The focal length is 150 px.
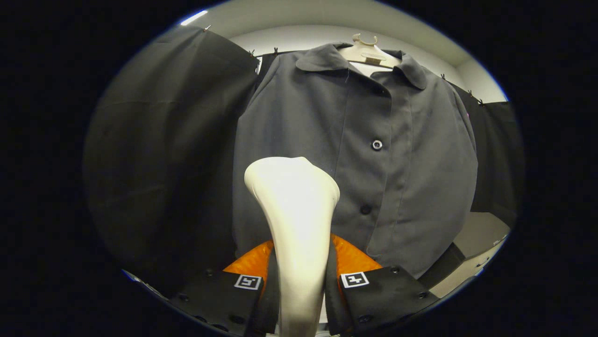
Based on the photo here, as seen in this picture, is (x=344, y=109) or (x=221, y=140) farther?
(x=221, y=140)

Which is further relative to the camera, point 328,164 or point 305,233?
point 328,164

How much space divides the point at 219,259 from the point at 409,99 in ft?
3.576

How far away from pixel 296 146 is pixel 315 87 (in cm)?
11.6

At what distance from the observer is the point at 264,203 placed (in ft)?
0.397

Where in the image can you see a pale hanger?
(369, 51)

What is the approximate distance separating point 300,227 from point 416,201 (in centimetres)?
18.2

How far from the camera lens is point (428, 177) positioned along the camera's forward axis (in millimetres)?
172

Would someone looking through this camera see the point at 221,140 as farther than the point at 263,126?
Yes

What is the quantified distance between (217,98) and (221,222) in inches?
31.61

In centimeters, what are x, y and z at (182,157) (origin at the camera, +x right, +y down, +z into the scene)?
(-52.3, -8.8, 51.1)

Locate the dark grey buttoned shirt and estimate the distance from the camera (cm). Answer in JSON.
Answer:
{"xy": [397, 154], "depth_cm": 17.9}

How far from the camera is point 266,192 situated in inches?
4.82

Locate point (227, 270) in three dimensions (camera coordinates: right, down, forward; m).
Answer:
(-0.048, 0.070, 0.070)

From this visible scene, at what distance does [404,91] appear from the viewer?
0.573 feet

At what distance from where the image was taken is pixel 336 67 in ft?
0.618

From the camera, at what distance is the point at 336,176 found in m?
0.197

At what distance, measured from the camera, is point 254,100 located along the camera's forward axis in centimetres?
21.1

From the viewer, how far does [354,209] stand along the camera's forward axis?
7.59 inches
